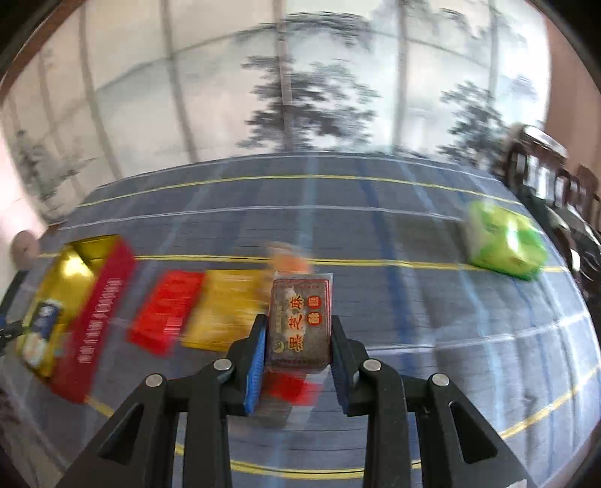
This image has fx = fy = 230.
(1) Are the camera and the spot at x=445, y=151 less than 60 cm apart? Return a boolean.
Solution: False
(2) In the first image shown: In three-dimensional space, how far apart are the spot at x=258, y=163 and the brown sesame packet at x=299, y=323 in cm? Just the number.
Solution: 45.8
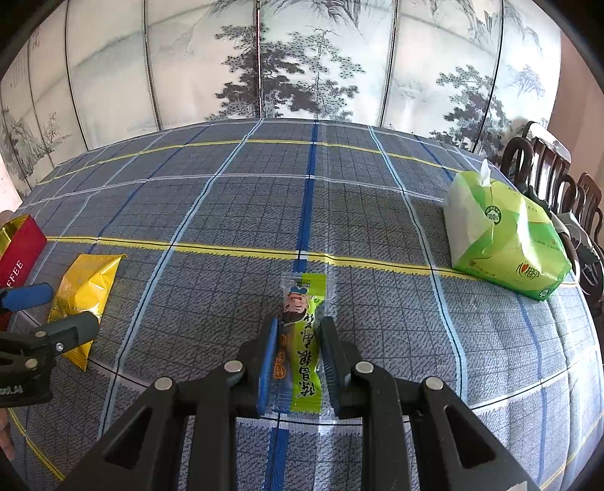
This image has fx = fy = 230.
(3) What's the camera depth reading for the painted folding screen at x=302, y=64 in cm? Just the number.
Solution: 61.2
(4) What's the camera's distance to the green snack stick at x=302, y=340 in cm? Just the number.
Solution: 10.7
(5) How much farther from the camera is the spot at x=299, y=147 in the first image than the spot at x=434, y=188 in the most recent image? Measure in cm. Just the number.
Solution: 68.1
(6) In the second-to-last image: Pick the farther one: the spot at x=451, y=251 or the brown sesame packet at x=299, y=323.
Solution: spot at x=451, y=251
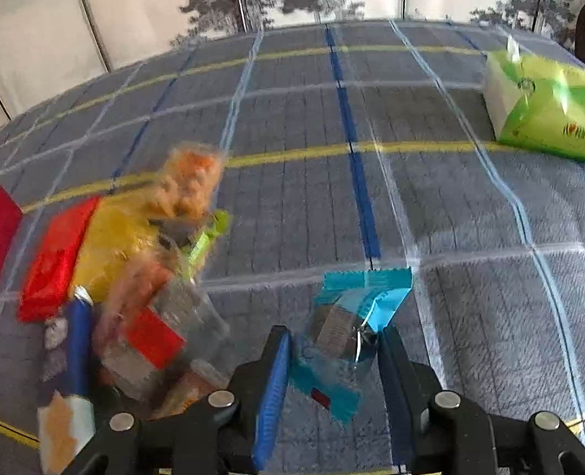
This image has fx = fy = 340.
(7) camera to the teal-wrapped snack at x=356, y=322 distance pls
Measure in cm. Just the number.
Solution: 10.6
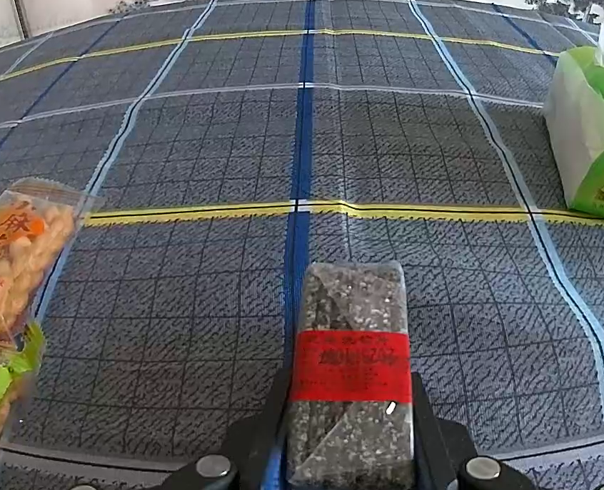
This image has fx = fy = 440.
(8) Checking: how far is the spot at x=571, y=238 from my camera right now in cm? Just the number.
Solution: 16.7
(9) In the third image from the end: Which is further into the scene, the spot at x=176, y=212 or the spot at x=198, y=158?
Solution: spot at x=198, y=158
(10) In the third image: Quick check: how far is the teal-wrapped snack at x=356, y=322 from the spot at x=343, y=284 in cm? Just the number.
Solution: 1.7
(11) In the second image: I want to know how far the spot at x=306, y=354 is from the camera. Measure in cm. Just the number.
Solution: 10.3
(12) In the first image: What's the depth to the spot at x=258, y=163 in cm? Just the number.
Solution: 48.3
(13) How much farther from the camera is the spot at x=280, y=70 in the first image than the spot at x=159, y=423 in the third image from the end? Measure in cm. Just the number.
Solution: 62.4
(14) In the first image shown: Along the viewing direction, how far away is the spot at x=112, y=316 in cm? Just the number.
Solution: 22.2
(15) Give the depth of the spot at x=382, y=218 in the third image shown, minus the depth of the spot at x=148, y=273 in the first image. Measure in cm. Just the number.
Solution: -6.6
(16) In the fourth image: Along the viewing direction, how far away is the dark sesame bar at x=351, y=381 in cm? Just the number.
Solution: 9.3
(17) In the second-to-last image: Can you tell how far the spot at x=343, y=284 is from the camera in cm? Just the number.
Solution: 11.9
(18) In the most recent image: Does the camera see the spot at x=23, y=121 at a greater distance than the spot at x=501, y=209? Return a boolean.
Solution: True
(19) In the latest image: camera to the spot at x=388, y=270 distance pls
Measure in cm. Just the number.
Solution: 11.4
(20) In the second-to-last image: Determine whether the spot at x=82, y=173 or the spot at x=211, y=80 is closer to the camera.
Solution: spot at x=82, y=173
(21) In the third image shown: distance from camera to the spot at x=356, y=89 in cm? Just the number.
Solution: 30.8
